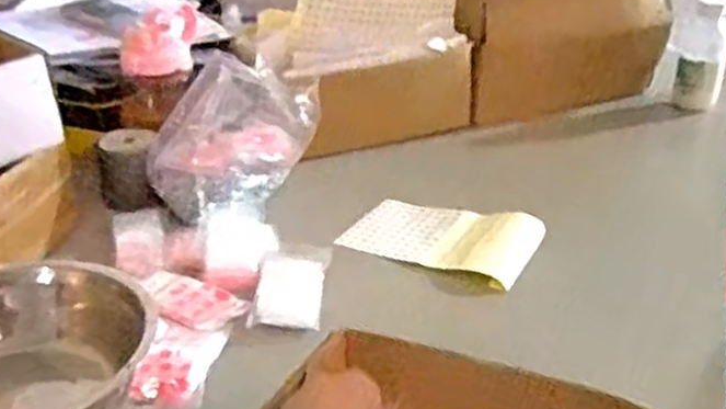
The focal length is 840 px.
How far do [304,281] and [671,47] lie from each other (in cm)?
81.0

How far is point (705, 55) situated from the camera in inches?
52.07

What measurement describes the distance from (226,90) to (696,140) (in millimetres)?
793

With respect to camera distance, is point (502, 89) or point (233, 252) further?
point (502, 89)

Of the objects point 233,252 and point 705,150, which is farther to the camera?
point 705,150

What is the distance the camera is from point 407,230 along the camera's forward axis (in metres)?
1.003

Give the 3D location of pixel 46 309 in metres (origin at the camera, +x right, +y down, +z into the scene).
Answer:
(-0.288, 0.096, 0.754)

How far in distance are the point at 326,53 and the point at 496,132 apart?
0.317 meters

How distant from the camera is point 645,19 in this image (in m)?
1.358

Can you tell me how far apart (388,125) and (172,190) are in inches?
13.98

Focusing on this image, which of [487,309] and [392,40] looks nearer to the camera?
[487,309]

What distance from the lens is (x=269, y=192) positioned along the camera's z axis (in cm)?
107.7

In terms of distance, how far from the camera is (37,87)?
895 millimetres

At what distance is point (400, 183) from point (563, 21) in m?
0.351

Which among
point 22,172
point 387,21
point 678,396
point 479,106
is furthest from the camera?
point 479,106

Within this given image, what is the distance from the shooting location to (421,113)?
4.137 ft

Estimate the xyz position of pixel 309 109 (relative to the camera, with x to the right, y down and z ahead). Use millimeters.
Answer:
(-68, -119, 1071)

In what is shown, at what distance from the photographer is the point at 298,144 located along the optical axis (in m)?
1.082

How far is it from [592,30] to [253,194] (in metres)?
0.620

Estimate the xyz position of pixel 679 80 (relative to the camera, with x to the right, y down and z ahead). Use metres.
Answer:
(0.499, -0.193, 1.362)

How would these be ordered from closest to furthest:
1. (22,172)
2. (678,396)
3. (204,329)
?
(678,396) → (204,329) → (22,172)

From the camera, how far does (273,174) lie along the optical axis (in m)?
1.070

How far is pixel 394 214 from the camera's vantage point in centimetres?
104.6
